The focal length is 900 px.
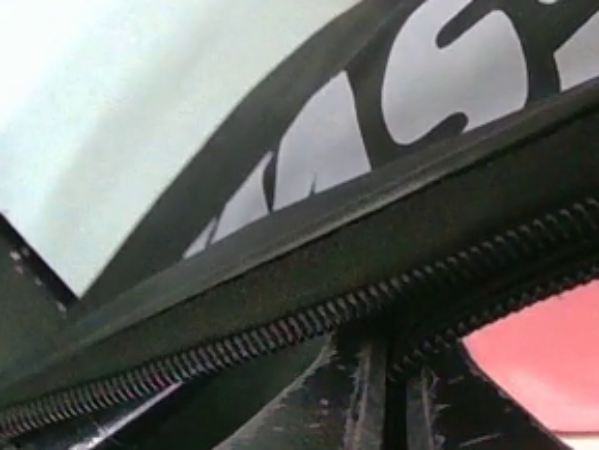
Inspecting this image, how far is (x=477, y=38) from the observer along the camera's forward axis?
0.554ft

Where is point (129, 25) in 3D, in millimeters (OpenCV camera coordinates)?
(-62, -74, 337)

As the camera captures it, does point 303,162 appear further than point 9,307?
No

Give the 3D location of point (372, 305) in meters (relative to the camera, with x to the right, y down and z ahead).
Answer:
(0.009, 0.010, 0.112)

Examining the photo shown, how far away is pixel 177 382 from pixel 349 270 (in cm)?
3.8

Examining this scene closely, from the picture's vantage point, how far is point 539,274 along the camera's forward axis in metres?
0.100

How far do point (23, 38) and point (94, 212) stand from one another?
76 millimetres

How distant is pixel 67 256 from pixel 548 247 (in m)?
0.281

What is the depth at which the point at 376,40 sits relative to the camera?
7.72 inches

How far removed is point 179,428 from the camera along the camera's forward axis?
140 mm

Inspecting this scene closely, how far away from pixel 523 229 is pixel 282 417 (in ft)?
0.108

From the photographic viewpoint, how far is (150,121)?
0.334m

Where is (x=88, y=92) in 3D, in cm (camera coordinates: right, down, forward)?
(-7.9, -5.0, 34.6)

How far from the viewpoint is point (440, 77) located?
0.566 feet

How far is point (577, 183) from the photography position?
0.092m

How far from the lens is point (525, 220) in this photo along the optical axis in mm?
96

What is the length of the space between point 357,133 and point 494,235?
0.089 meters

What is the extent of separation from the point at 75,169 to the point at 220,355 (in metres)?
0.237

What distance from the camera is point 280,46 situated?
0.307m
